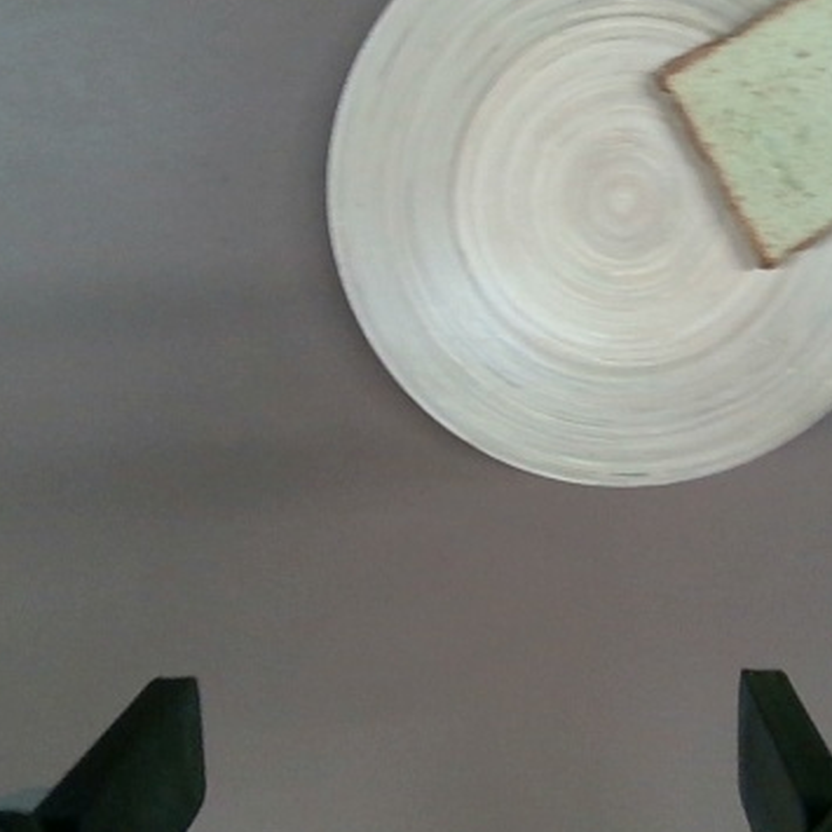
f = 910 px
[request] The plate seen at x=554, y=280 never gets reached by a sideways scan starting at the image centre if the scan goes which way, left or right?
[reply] left
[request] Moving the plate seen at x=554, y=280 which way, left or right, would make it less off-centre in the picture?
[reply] left
